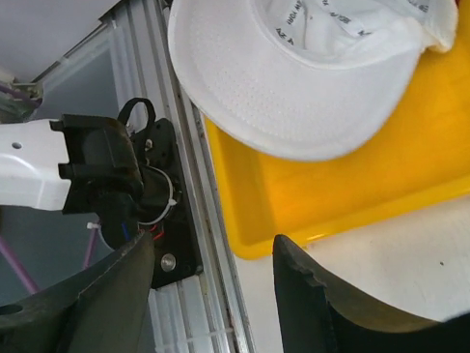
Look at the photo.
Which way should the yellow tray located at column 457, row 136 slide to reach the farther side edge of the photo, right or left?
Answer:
Left.
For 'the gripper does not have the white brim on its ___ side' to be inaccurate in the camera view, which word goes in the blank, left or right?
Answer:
Right.
